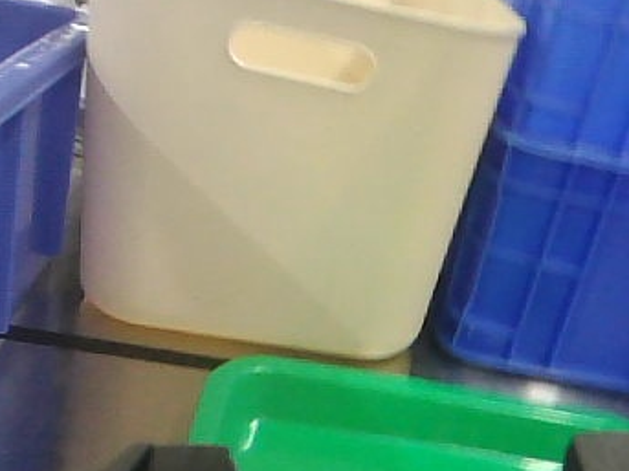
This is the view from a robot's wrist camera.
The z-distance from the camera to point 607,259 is 56.3 centimeters.
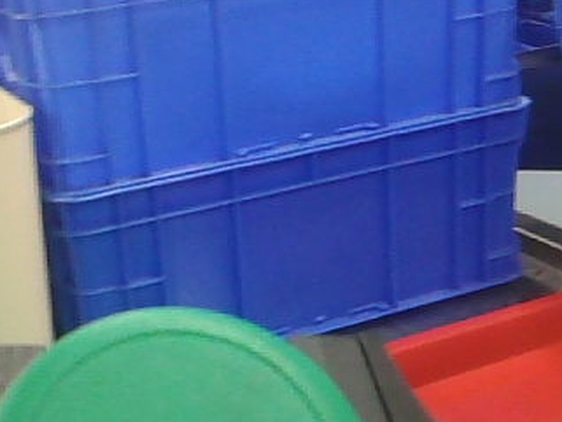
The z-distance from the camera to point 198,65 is 62.0 centimeters.
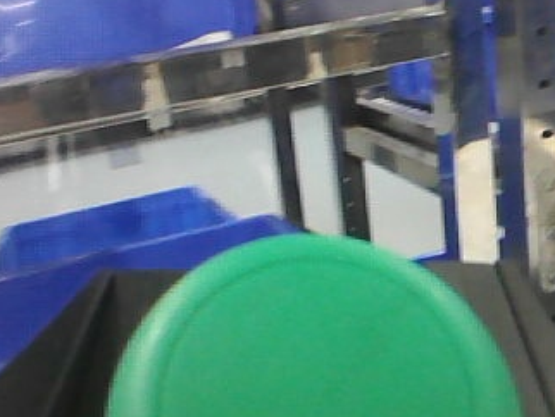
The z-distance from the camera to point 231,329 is 8.2 centimeters.
